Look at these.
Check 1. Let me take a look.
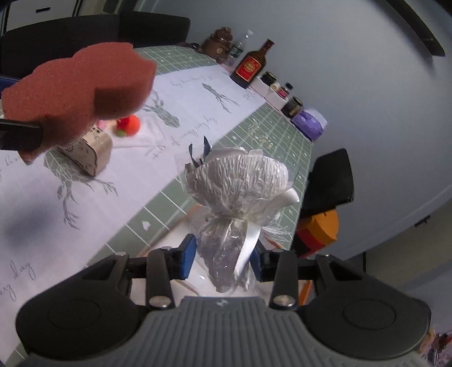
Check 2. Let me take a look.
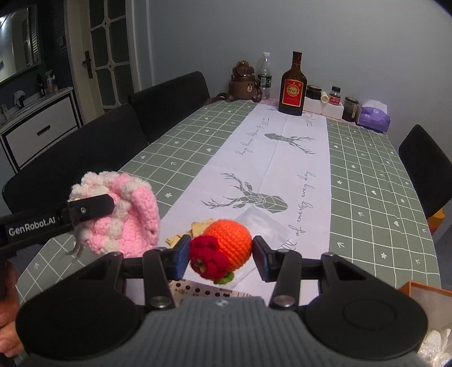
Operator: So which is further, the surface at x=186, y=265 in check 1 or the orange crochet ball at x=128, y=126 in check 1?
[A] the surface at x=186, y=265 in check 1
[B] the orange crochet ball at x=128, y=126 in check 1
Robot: B
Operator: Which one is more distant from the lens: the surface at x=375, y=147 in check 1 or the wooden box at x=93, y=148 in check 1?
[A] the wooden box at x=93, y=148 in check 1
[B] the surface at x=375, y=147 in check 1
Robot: B
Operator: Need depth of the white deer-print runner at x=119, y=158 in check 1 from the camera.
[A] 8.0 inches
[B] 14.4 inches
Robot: B
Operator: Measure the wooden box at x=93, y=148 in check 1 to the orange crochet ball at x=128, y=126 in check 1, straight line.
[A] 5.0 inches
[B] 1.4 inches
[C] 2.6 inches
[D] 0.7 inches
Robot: A
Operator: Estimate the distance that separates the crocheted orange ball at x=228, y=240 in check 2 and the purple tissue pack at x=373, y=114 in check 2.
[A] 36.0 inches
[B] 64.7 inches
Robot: A
